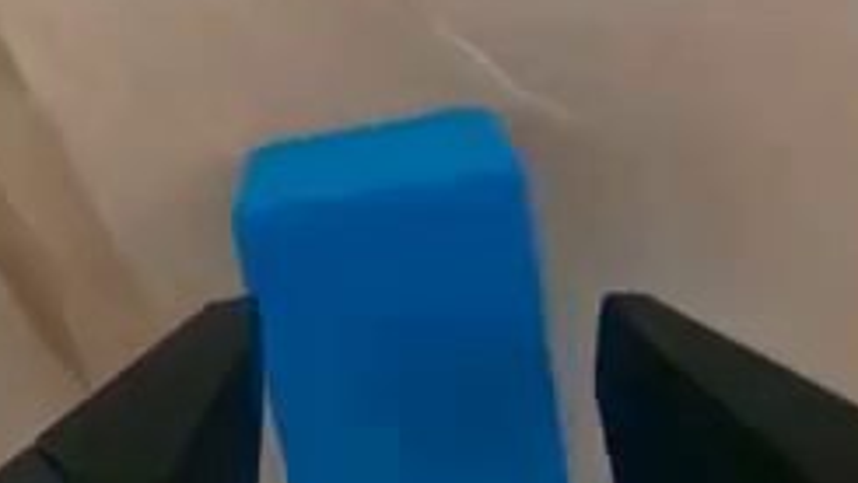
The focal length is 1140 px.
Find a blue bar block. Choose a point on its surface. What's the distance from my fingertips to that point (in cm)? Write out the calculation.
Where the fingertips would meet: at (448, 344), depth ≈ 10.9 cm
Blue bar block: at (414, 404), depth ≈ 11.3 cm
Forward = object depth - fingertip depth = 11.3 - 10.9 = 0.4 cm
Right of the fingertips ≈ -0.3 cm
Down from the fingertips ≈ 0.7 cm
Distance = sqrt(forward^2 + right^2 + down^2) = sqrt(0.4^2 + (-0.3)^2 + 0.7^2) = 0.9 cm
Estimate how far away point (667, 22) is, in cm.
14.1
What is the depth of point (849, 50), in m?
0.142
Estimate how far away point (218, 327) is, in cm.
9.7
